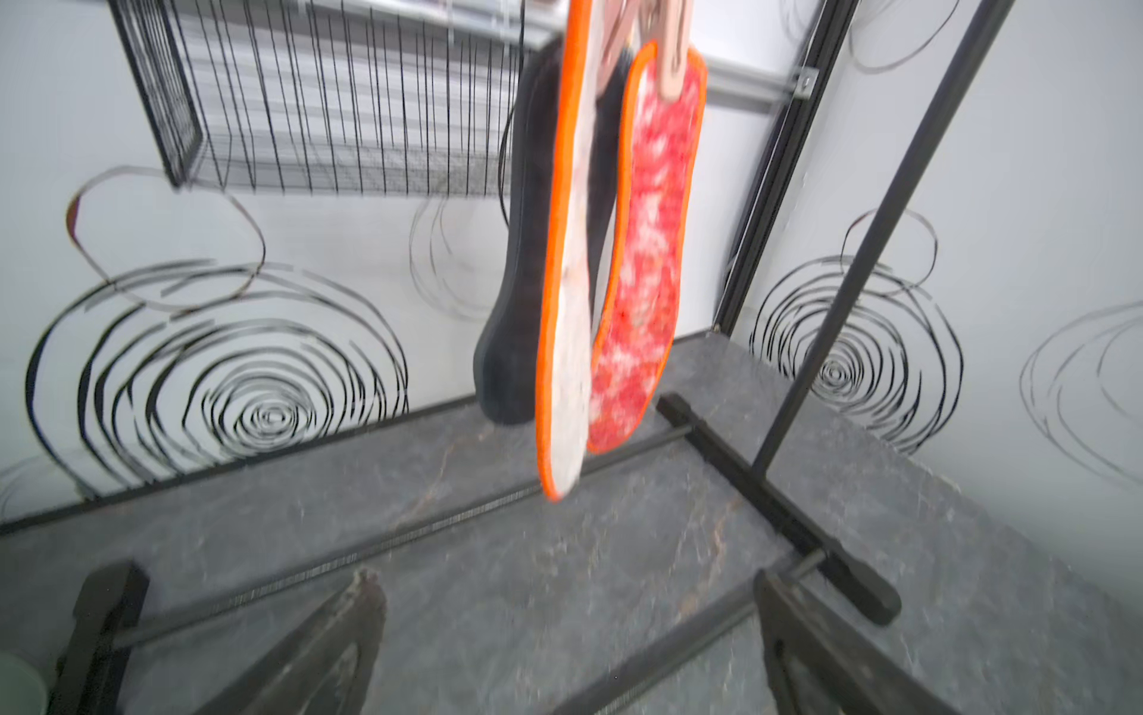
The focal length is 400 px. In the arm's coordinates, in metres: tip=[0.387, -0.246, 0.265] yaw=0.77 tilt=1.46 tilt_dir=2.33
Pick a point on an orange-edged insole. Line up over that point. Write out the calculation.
Orange-edged insole: pixel (661, 125)
Where the gripper would land: below the image
Gap right in the image ~ 0.035 m
Gap up in the image ~ 0.168 m
Image right, in the arm's axes = (cos(yaw), sin(yaw)) = (cos(0.77), sin(0.77)) = (0.718, 0.696)
Image up, in the arm's axes = (-sin(yaw), cos(yaw)) = (-0.696, 0.718)
Move = gap right * image right + gap up * image up = 0.035 * (0.718, 0.696) + 0.168 * (-0.696, 0.718) = (-0.092, 0.145) m
Goal = tip + move = (0.387, -0.246) + (-0.092, 0.145) = (0.295, -0.101) m
Length of the move = sqrt((-0.092)**2 + 0.145**2) = 0.172 m
Lined up before moving (within 0.02 m)? 0.172 >= 0.02, so no
